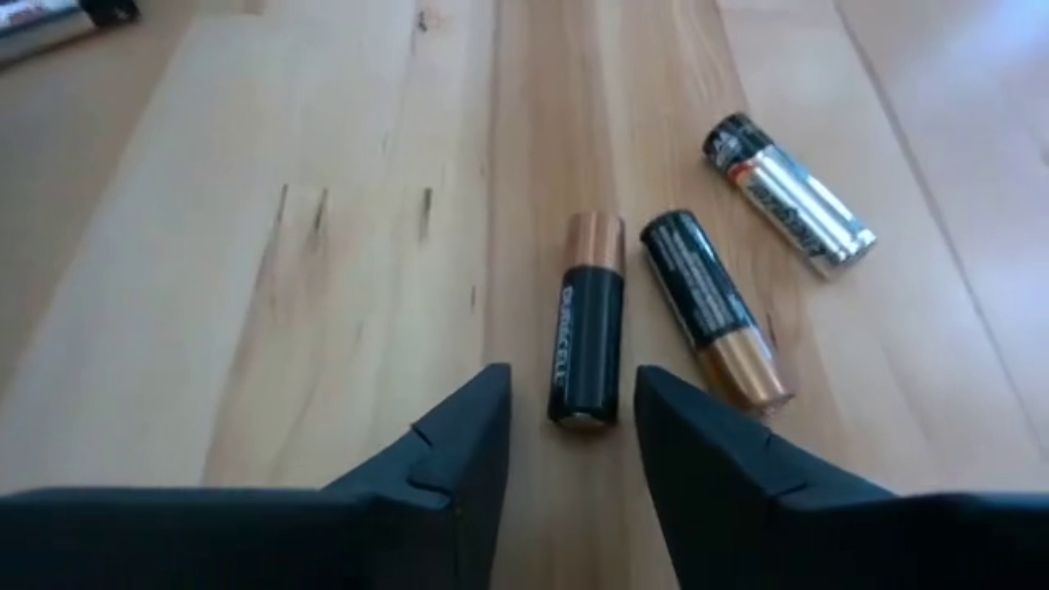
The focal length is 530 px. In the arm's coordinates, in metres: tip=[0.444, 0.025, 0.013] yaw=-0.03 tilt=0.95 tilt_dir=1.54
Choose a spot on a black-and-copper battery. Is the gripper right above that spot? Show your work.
Black-and-copper battery: pixel (585, 322)
Spot straight below the gripper: (578, 392)
Offset right in the picture ~ 0.002 m
Offset up in the picture ~ 0.010 m
Picture right, in the arm's axes = (cos(yaw), sin(yaw)) = (cos(-0.03), sin(-0.03)) = (1.000, -0.030)
Picture up, in the arm's axes = (-sin(yaw), cos(yaw)) = (0.030, 1.000)
Move = offset right * picture right + offset up * picture up = 0.002 * (1.000, -0.030) + 0.010 * (0.030, 1.000) = (0.002, 0.010) m
Goal = tip + move = (0.444, 0.025) + (0.002, 0.010) = (0.446, 0.035) m
Distance to move = sqrt(0.002**2 + 0.010**2) = 0.010 m
Lined up (within 0.02 m)? 0.010 < 0.02, so yes
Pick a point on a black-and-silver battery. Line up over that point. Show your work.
Black-and-silver battery: pixel (792, 190)
Spot straight below the gripper: (578, 392)
Offset right in the picture ~ 0.055 m
Offset up in the picture ~ 0.049 m
Picture right, in the arm's axes = (cos(yaw), sin(yaw)) = (cos(-0.03), sin(-0.03)) = (1.000, -0.030)
Picture up, in the arm's axes = (-sin(yaw), cos(yaw)) = (0.030, 1.000)
Move = offset right * picture right + offset up * picture up = 0.055 * (1.000, -0.030) + 0.049 * (0.030, 1.000) = (0.056, 0.047) m
Goal = tip + move = (0.444, 0.025) + (0.056, 0.047) = (0.500, 0.072) m
Distance to move = sqrt(0.056**2 + 0.047**2) = 0.073 m
Lined up already (within 0.02 m)? 0.073 >= 0.02, so no
